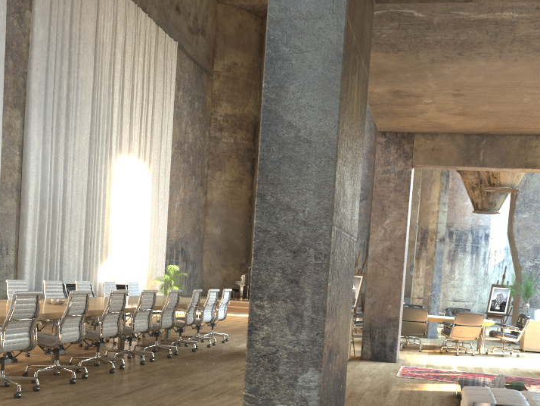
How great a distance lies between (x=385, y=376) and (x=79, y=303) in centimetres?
435

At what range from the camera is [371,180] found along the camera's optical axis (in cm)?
2638

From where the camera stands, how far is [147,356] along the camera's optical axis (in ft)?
32.2

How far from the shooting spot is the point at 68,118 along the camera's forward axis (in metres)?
16.8

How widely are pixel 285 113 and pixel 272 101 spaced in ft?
0.32

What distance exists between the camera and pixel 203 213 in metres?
26.3

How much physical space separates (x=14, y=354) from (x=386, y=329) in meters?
5.81

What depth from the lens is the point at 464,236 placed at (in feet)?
78.2

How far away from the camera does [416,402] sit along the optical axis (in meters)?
7.25

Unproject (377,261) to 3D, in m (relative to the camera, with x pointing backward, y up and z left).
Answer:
(-11.20, -0.98, -1.81)

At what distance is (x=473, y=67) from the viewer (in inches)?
310

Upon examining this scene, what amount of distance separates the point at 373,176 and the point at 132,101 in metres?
10.3

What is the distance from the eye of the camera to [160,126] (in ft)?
72.1

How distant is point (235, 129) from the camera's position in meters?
27.3

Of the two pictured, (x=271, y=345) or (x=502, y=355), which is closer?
(x=271, y=345)

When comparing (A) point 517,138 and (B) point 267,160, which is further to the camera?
(A) point 517,138

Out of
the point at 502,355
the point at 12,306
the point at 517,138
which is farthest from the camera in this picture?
the point at 502,355

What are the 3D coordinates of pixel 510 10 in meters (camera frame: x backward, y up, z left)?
(-6.29, 1.71, -2.17)

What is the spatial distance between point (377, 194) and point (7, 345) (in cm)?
677

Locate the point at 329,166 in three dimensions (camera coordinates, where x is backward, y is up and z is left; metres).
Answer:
(-3.72, 0.20, -0.33)

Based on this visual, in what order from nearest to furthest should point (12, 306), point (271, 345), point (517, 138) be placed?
point (271, 345) → point (12, 306) → point (517, 138)

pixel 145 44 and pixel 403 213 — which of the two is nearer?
pixel 403 213

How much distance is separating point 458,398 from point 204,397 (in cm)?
304
